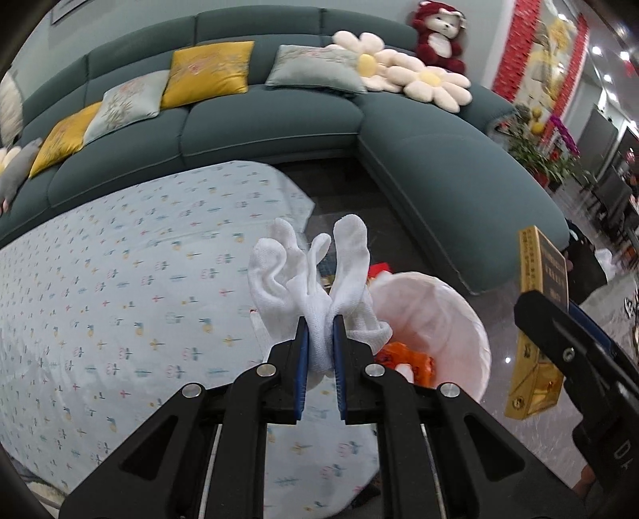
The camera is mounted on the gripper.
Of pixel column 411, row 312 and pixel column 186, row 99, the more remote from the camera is pixel column 186, row 99.
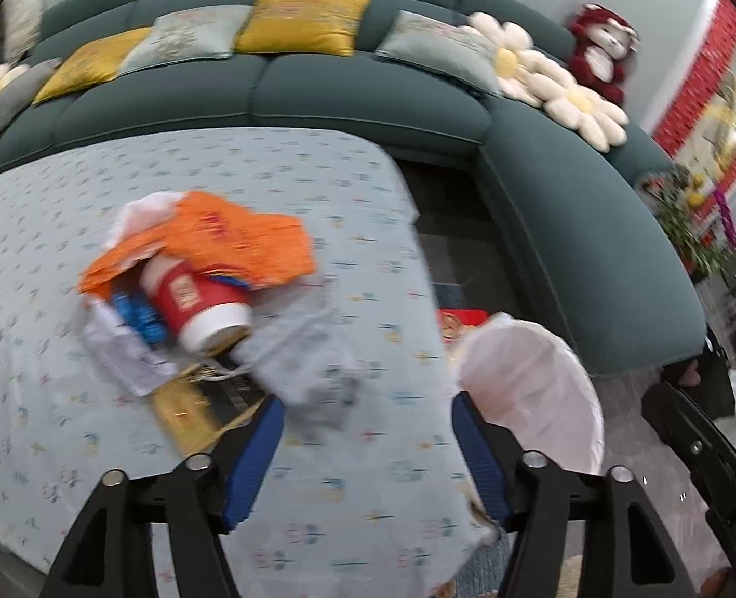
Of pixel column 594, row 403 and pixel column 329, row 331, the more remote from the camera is pixel column 594, row 403.
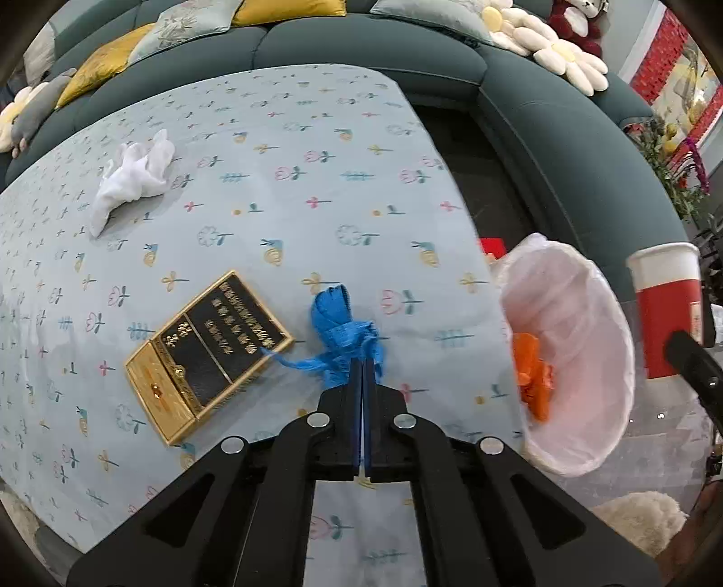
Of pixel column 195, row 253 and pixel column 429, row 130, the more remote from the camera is pixel column 429, row 130.
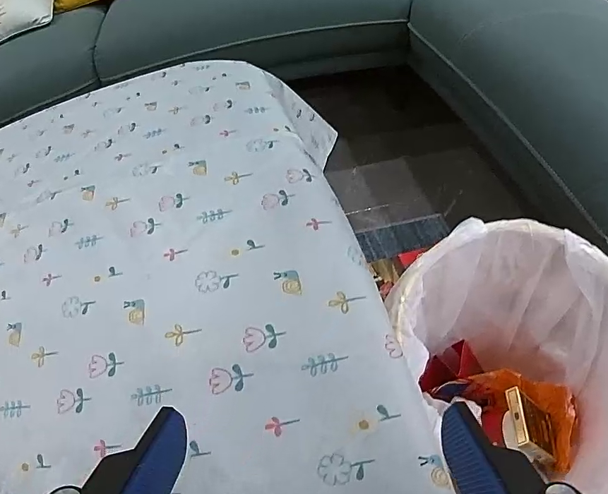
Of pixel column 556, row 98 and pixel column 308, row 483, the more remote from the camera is pixel column 556, row 98.
